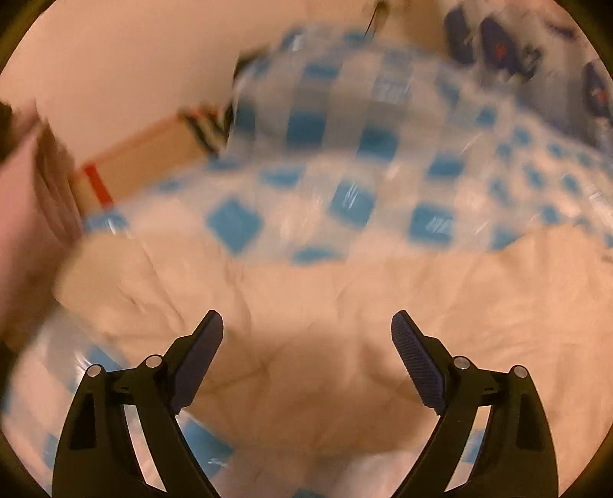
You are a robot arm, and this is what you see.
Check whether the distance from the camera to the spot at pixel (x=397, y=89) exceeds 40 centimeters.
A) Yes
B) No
B)
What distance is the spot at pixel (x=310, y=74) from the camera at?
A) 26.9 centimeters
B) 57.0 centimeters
A)
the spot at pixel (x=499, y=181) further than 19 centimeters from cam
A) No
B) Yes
B)
